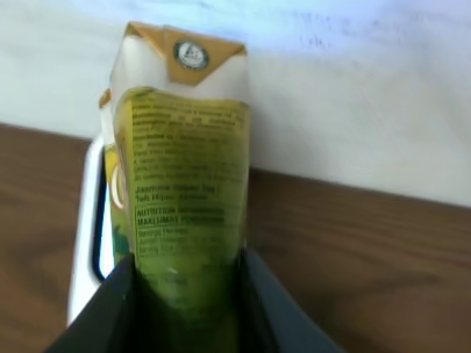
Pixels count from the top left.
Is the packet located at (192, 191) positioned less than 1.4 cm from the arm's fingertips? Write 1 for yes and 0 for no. 0
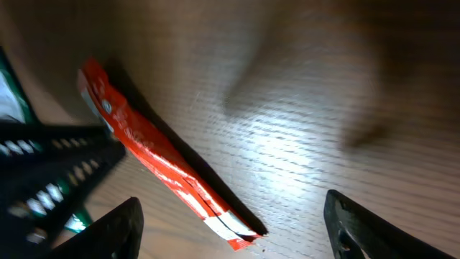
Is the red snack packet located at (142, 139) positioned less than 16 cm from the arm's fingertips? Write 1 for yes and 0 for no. 1
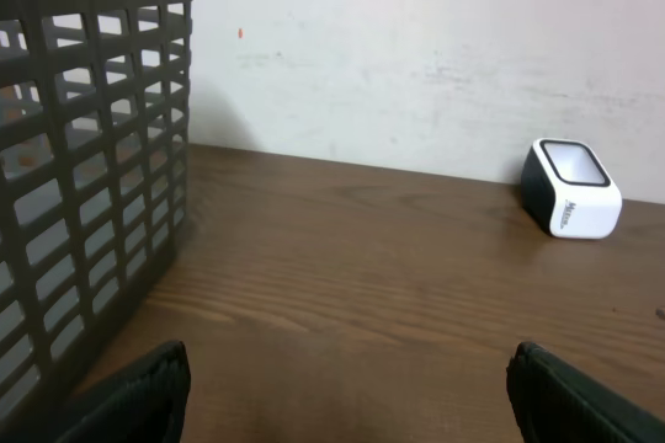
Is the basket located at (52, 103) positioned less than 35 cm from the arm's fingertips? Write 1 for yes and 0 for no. 1
